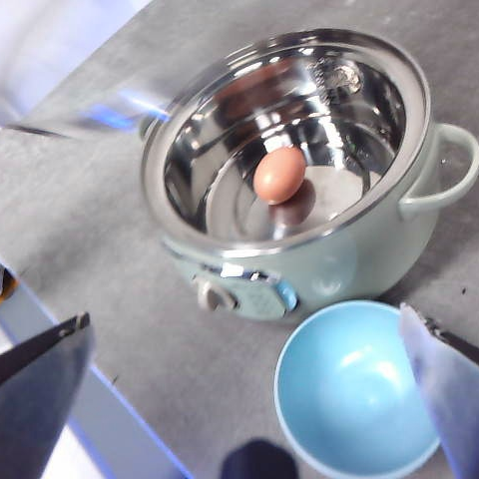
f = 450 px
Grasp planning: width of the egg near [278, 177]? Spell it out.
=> four centimetres
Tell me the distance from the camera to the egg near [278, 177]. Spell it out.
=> forty centimetres
